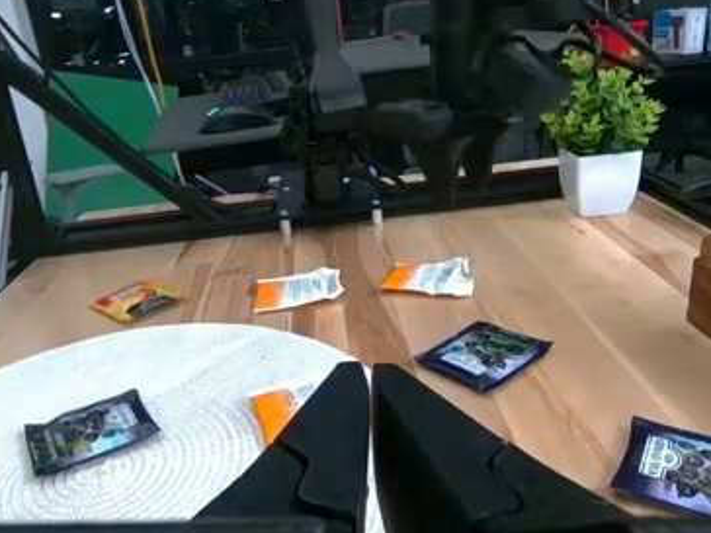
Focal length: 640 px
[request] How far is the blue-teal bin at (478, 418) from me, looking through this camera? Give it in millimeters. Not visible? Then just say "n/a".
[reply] n/a
[request] How far is the point at (522, 315) located from the point at (334, 305)? Give it in millimeters.
[reply] About 154 mm
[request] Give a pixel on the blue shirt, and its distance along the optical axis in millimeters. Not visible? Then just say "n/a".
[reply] n/a
[request] Find a potted plant and give the pixel. Not visible? Then just say "n/a".
[reply] (598, 122)
[request] the depth at the point at (323, 362)? Give it in millimeters.
[reply] About 454 mm
